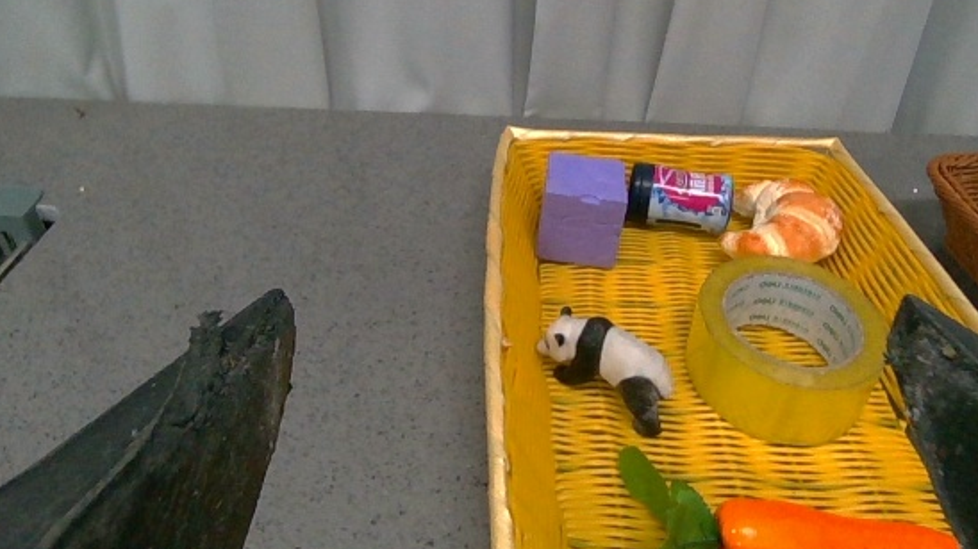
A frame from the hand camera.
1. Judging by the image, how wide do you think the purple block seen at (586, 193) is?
Something like 0.06 metres.
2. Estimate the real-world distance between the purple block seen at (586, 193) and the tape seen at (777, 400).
It comes to 0.18 metres.
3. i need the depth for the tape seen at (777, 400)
Roughly 0.39 metres from the viewpoint.
